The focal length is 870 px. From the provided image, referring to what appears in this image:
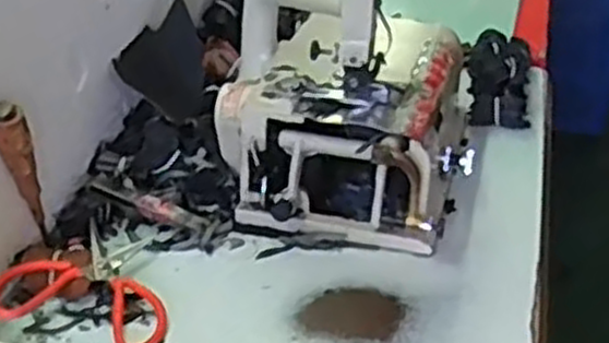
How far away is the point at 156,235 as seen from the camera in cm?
99.9

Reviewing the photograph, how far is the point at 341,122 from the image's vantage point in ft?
3.24

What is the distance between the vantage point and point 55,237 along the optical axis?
0.98 m

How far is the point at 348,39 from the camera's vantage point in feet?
3.14

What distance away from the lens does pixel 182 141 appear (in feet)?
3.55

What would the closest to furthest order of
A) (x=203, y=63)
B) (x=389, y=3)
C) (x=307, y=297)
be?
(x=307, y=297)
(x=203, y=63)
(x=389, y=3)

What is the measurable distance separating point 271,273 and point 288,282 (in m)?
0.03

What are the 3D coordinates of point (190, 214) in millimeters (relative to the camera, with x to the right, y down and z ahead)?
(-131, 50, 1008)

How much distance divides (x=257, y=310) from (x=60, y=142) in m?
0.29

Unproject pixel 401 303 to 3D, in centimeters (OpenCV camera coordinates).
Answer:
(10.1, 13.8, 91.4)

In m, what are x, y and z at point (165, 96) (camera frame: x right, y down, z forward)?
(-0.173, -0.093, 1.088)

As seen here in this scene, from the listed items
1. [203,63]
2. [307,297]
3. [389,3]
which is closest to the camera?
[307,297]

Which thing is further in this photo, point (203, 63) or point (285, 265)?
point (203, 63)

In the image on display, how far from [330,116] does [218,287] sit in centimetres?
23.0

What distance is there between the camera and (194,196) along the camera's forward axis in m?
1.04

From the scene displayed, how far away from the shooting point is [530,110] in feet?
4.11

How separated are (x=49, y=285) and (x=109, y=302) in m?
0.06

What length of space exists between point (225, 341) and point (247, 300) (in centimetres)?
6.9

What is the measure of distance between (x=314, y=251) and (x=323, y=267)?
1.12 inches

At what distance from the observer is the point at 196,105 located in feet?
3.70

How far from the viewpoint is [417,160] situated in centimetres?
94.4
